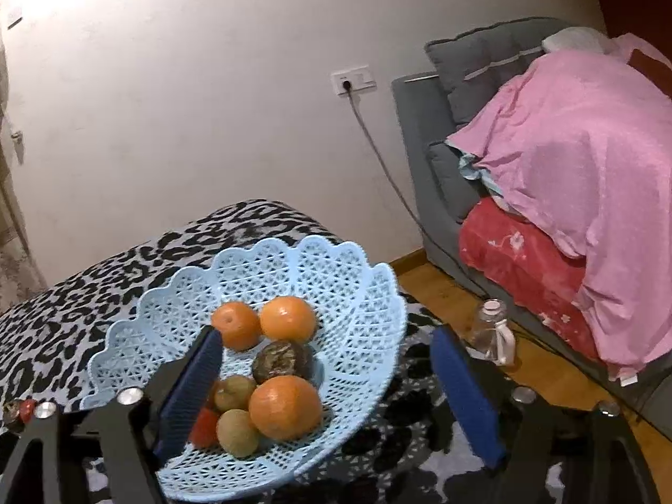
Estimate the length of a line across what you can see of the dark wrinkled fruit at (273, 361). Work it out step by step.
Physical span ≈ 3.8 cm
Endpoints: (252, 363), (312, 358)
Apparent span = √((312 - 252)² + (363 - 358)²) = 60 px
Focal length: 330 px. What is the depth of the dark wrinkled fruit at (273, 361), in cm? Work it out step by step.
Depth = focal length × physical span / apparent span = 330 × 3.8 / 60 = 20.9 cm
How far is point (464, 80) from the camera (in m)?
1.06
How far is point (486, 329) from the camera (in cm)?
88.1
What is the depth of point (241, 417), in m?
0.16
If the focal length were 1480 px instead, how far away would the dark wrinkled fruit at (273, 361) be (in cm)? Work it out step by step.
Depth = focal length × physical span / apparent span = 1480 × 3.8 / 60 = 93.7 cm
